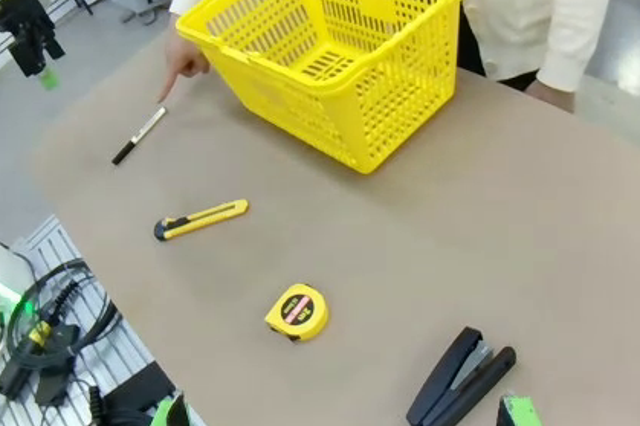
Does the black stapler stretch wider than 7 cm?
no
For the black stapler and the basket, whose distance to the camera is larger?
basket
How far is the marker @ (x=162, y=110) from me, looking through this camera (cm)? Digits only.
94.7
